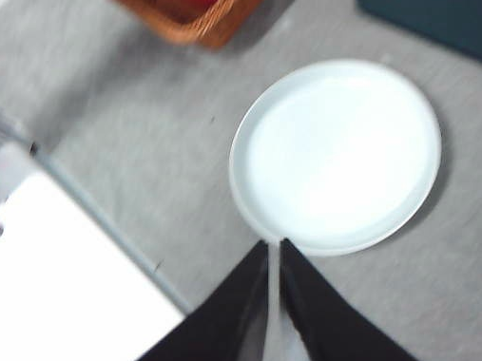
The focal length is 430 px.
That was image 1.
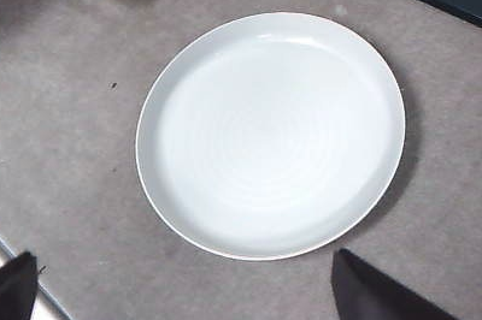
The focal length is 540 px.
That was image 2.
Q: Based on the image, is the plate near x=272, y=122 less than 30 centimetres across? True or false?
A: True
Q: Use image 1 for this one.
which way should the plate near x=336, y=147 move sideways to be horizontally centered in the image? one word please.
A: Left
